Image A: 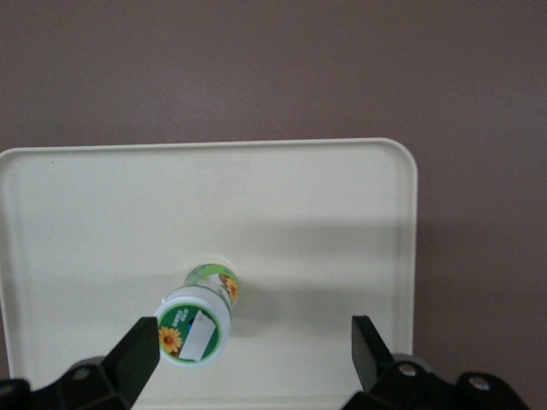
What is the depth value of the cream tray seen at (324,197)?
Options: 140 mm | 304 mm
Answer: 304 mm
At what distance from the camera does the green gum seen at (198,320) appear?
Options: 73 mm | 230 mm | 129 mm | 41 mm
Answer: 230 mm
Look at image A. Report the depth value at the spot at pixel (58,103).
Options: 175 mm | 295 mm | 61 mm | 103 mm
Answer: 295 mm
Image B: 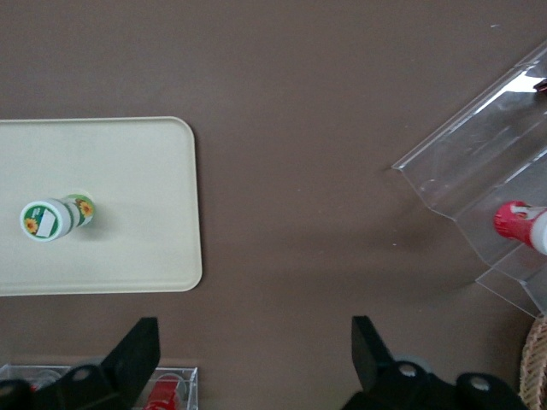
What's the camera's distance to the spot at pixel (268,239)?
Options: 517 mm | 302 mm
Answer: 517 mm
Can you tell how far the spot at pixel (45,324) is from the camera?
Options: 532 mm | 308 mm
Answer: 532 mm
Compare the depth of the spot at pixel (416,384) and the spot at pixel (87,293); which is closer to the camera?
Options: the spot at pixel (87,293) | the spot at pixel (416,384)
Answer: the spot at pixel (416,384)
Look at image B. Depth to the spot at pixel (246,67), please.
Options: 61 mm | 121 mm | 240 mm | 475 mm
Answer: 475 mm
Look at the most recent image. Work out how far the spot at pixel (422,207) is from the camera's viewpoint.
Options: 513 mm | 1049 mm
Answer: 513 mm
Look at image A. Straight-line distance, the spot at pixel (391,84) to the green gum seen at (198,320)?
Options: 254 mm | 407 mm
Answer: 254 mm
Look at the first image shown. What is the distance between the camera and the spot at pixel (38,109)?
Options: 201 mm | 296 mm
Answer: 296 mm
